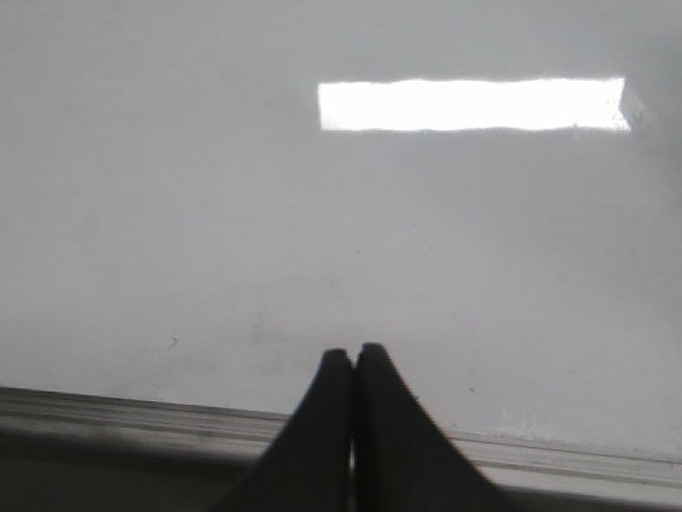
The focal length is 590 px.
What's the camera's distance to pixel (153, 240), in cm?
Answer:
around 28cm
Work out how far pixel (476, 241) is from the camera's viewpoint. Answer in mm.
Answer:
around 255mm
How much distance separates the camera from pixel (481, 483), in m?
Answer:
around 0.07m
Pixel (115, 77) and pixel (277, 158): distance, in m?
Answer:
around 0.10m
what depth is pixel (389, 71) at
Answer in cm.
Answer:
around 28cm
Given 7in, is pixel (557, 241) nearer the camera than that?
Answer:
no
